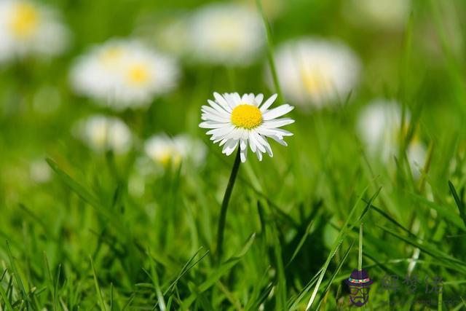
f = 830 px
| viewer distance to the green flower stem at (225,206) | 21.2 centimeters. |
